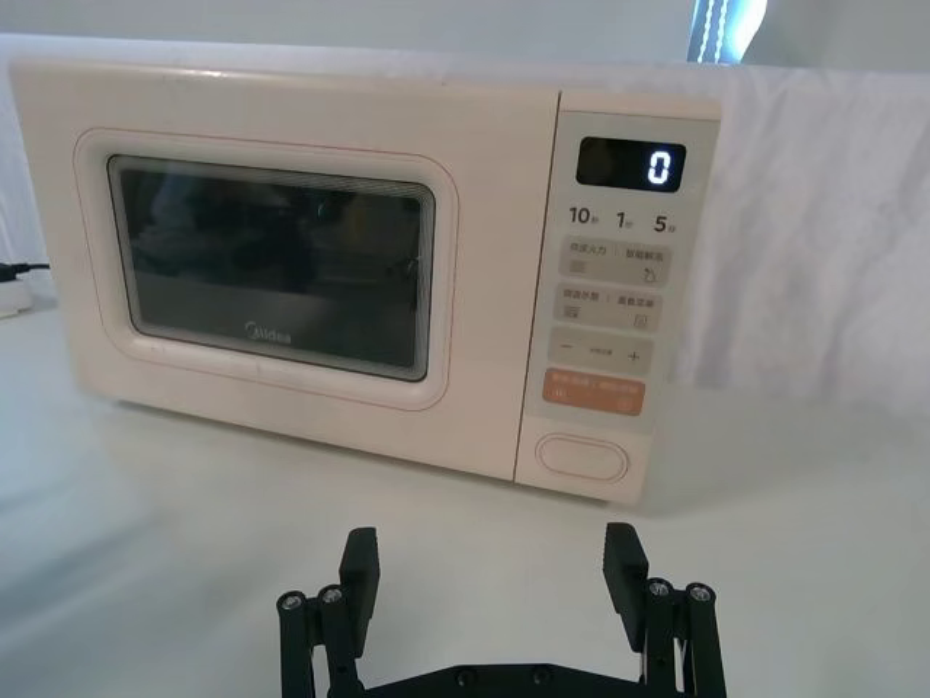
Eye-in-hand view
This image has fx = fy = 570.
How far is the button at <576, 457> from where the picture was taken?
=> 35.5cm
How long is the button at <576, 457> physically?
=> 5.6cm
